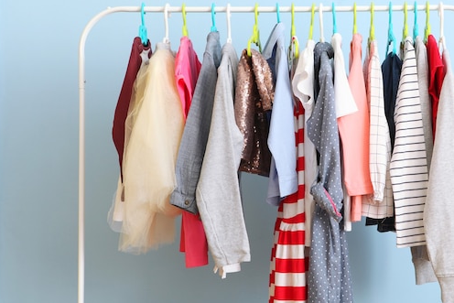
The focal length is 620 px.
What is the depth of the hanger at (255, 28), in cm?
194.2
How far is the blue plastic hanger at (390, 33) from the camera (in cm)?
195.9
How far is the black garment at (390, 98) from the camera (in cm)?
193.3
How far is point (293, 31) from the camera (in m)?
1.969
